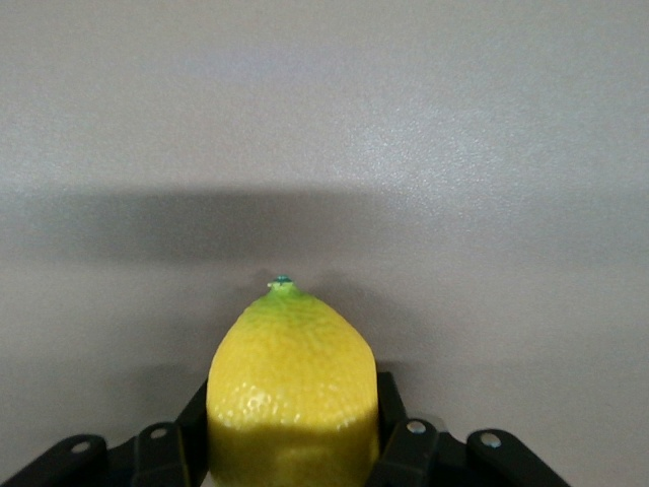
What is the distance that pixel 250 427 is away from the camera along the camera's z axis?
0.363 ft

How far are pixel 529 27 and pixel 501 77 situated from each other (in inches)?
0.78

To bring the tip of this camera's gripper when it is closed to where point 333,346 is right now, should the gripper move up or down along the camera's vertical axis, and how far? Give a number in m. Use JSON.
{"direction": "up", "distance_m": 0.027}

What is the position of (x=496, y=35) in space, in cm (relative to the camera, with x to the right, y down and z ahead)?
(6.2, -7.7, 14.2)

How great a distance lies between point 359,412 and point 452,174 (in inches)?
3.63

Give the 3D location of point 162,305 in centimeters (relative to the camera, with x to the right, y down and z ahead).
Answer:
(-6.7, 2.5, 15.9)

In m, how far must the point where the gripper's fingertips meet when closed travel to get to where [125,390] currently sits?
0.075

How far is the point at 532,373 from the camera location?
0.527 ft

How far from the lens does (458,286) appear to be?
0.156 meters

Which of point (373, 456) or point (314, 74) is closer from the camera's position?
point (373, 456)

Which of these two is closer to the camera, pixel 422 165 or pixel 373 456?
pixel 373 456

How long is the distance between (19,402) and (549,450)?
0.227 m

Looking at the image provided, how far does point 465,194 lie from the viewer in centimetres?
15.1

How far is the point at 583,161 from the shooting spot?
0.486 feet

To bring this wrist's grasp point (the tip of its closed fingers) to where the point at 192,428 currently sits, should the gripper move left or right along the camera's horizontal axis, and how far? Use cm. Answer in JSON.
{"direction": "left", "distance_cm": 3.0}

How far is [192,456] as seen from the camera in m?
0.116

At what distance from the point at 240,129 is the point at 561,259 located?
0.135 meters

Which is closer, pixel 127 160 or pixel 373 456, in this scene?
pixel 373 456

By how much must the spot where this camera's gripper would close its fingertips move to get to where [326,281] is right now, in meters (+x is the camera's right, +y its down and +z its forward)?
(0.010, -0.045, -0.007)

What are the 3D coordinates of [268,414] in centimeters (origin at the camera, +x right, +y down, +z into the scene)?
(-1.7, 4.8, 11.0)

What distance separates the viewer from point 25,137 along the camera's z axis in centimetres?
15.1

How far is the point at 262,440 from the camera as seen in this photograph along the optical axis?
0.109m

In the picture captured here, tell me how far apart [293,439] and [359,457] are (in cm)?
2.2

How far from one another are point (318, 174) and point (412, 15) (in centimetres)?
6.7

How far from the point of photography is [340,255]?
0.155 m
